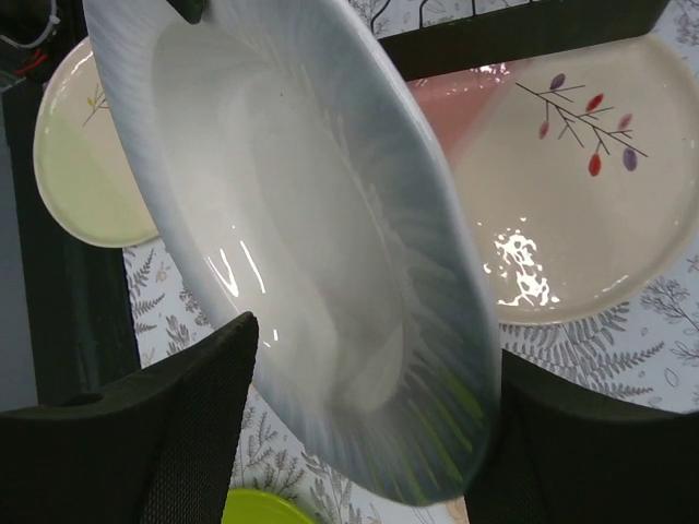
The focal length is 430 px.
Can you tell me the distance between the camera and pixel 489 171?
0.29 m

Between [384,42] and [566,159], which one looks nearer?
[384,42]

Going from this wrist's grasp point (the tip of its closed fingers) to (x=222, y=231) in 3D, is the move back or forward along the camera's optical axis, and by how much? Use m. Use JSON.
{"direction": "forward", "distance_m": 0.054}

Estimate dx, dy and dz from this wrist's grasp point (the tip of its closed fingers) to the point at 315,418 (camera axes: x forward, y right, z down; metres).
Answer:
(0.033, -0.013, 0.045)

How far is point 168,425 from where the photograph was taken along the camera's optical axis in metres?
0.08

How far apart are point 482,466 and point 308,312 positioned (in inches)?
4.36

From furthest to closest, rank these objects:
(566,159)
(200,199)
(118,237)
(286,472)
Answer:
(118,237)
(286,472)
(566,159)
(200,199)

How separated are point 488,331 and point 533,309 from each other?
0.697ft

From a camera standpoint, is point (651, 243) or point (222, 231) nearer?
point (222, 231)

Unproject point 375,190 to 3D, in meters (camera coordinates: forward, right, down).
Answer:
(0.084, 0.005, -0.015)

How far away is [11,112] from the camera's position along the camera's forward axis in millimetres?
452

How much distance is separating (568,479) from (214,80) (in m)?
0.15

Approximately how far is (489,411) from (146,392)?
2.69 inches

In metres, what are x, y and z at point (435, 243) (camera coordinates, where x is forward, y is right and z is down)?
(0.076, 0.015, -0.004)

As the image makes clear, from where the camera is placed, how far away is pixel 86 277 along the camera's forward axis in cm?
39.8

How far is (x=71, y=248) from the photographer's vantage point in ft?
1.33

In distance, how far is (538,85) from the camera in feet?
0.93

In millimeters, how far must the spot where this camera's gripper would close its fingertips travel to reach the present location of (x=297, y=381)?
60

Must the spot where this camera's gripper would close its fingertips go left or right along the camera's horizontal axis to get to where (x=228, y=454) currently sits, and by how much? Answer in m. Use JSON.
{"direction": "left", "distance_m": 0.031}

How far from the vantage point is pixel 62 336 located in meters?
0.40

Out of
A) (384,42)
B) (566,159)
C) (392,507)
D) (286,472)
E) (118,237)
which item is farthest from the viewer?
(118,237)

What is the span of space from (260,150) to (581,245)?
8.16 inches

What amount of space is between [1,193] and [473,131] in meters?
0.48

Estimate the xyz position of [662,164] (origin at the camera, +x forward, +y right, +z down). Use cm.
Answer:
(25.7, 18.9, -6.2)

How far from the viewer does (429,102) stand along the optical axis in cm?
30.4

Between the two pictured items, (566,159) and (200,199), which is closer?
(200,199)

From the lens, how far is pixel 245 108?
0.16 m
